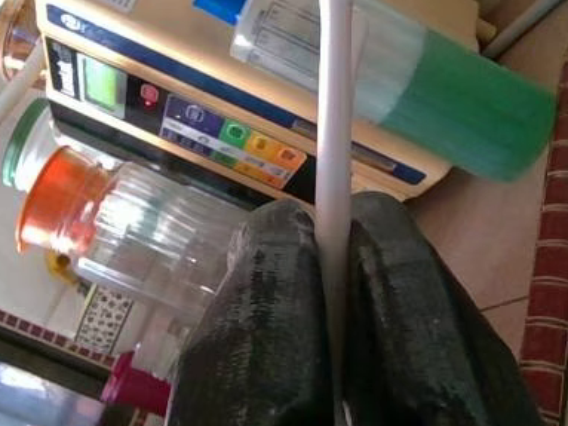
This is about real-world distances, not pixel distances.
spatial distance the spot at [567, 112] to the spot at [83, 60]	0.289 m
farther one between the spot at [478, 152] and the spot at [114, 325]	the spot at [114, 325]
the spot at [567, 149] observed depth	0.295 m
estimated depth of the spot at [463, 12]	0.415 m
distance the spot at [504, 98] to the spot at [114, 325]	0.321 m
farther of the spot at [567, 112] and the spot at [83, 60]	the spot at [83, 60]
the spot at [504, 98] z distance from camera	0.302 m
